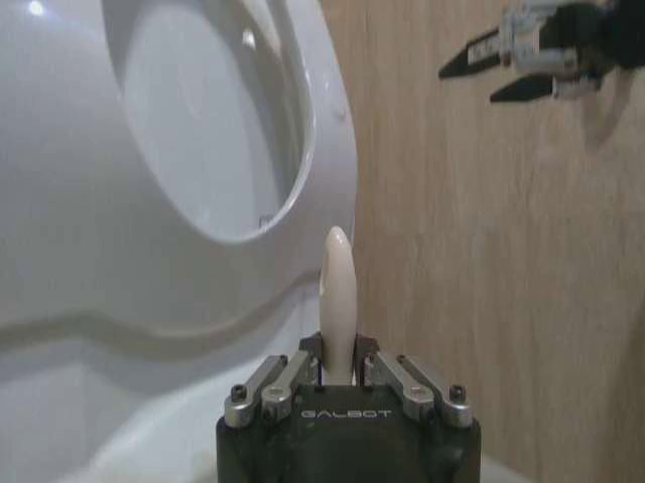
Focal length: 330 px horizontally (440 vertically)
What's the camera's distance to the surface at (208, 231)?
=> 283 millimetres
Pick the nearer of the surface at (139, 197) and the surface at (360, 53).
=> The surface at (139, 197)
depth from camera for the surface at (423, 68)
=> 673 millimetres
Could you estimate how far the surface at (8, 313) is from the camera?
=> 204 millimetres
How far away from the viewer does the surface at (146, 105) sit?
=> 339 millimetres
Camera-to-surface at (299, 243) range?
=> 377 millimetres
